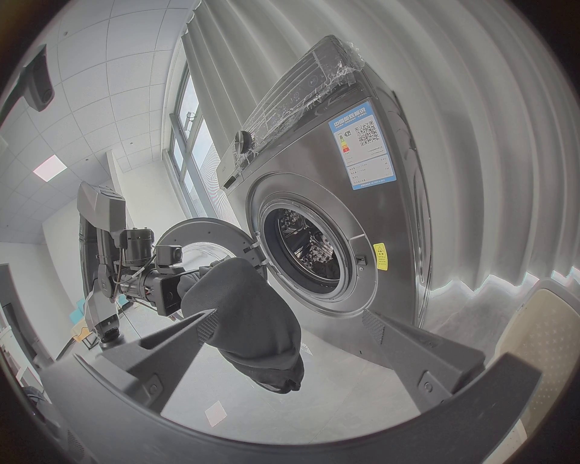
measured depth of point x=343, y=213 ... 10 inches
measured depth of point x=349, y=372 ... 17 inches
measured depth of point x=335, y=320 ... 17 inches
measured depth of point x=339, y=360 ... 19 inches
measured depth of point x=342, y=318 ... 16 inches
